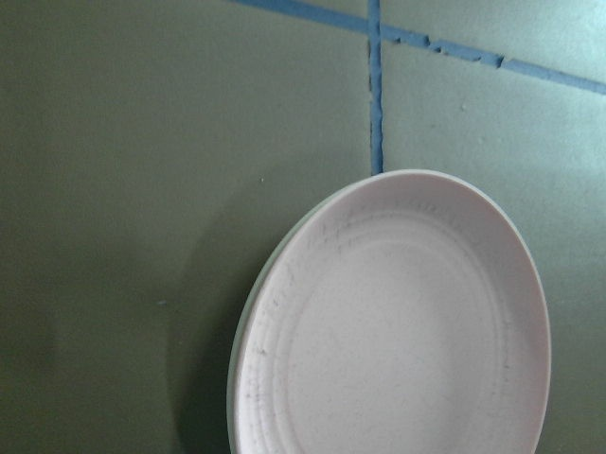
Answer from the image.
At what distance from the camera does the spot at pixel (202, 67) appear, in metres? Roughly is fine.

Close to 0.23 m.

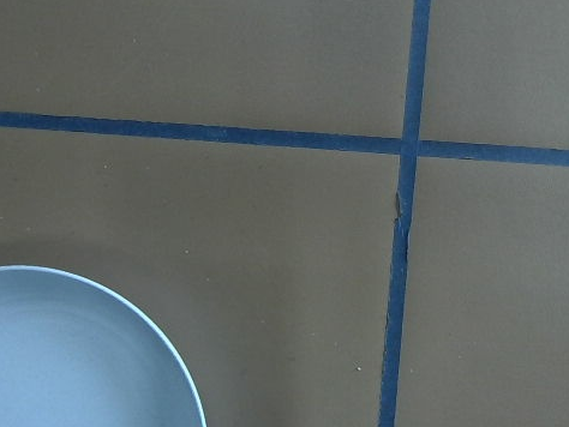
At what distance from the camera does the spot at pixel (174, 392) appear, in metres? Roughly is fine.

Close to 0.35 m.

